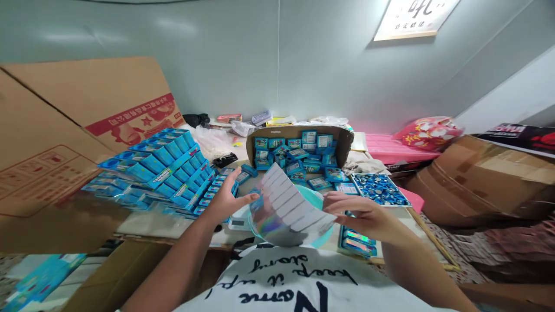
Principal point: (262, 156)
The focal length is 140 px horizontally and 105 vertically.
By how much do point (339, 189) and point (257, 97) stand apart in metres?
1.130

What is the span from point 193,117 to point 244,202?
1.234 metres

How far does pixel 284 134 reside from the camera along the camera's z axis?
0.793 meters

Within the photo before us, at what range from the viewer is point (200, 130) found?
840 mm

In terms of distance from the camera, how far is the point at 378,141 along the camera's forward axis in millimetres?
1256

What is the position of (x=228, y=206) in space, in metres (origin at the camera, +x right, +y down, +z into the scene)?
(-0.068, 0.135, 0.273)

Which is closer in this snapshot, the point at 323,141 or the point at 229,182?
the point at 229,182

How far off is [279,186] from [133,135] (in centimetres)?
78.9

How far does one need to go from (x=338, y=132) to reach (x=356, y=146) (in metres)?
0.290

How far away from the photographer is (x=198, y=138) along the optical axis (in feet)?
2.795

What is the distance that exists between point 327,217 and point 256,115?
3.935 feet

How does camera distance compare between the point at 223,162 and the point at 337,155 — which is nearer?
the point at 337,155

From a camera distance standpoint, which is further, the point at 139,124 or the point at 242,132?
the point at 242,132

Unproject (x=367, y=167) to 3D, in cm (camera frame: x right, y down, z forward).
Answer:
(55.1, 8.5, 71.1)

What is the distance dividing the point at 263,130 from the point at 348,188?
604mm

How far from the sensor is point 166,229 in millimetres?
634

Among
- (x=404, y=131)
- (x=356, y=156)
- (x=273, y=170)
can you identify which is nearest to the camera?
(x=273, y=170)

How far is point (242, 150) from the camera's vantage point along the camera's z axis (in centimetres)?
103.5

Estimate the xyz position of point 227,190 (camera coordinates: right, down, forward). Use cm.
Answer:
(-7.7, 10.2, 29.9)

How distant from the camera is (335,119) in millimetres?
1092

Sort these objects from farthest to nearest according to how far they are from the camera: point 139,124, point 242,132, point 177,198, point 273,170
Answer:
point 242,132 → point 139,124 → point 177,198 → point 273,170

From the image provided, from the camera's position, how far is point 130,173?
289 mm

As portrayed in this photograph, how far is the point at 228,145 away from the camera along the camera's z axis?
3.291 ft
